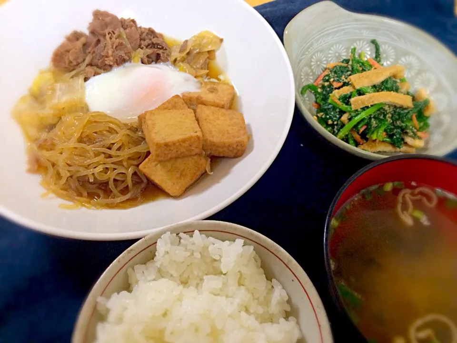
**Question:** Planning a pinch grasp: is the beef and tofu dish located at <129, 115> narrower than the 9 centimeters finger gap? Reply YES or NO.
**Answer:** NO

**Question:** The poached egg length? No need to be exact.
**Answer:** About 9 centimeters

**Question:** What's the length of the vector from the beef and tofu dish located at <129, 115> to the fried tofu cube located at <174, 172>? No need to be exact.
**Answer:** About 7 centimeters

